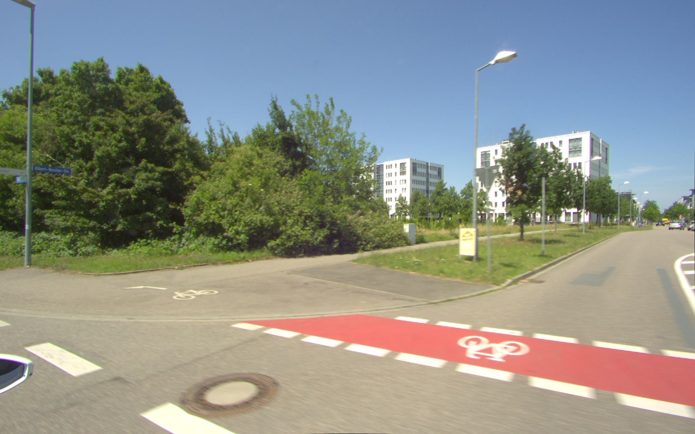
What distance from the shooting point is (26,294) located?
739 centimetres

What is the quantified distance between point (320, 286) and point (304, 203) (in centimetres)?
769

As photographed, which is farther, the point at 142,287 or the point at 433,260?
the point at 433,260

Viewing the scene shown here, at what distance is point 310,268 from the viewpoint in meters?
11.3

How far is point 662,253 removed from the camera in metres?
17.2

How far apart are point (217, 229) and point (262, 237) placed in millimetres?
2721

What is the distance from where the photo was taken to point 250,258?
12.9 meters

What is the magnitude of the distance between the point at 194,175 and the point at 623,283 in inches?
664

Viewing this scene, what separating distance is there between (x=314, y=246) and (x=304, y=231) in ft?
4.92

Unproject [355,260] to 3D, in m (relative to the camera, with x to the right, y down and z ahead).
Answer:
(0.26, 1.30, 12.83)

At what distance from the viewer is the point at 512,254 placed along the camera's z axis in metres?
15.2

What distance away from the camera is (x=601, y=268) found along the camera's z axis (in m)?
12.3

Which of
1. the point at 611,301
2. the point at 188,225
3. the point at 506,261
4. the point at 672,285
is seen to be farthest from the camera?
the point at 188,225

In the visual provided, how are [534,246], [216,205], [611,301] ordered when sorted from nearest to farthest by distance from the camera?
[611,301] → [216,205] → [534,246]

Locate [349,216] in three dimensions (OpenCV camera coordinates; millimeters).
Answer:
(58, -347, 17352)

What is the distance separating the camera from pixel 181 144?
17.6 metres

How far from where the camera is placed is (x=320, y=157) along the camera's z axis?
20.3 m

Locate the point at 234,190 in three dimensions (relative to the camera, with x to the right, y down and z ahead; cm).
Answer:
(-493, -138, 1539)

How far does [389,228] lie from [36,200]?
61.3 ft

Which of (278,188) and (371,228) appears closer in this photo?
(278,188)

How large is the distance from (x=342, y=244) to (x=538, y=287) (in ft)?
28.3

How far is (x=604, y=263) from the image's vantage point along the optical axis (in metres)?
13.6

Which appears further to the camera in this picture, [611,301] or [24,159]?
[24,159]
